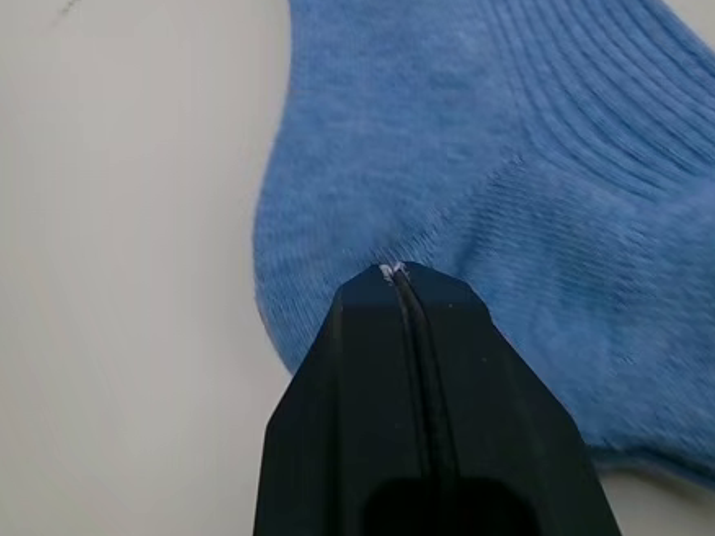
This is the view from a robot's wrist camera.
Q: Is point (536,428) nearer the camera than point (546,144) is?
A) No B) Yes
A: B)
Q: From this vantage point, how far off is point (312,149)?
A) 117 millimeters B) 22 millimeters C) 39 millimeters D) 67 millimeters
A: A)
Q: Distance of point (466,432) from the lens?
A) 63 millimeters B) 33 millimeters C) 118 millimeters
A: A)
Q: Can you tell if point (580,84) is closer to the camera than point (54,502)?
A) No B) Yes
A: A)
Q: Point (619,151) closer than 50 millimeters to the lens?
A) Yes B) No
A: B)
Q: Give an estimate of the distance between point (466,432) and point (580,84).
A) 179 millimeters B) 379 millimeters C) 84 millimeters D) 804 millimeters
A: C)
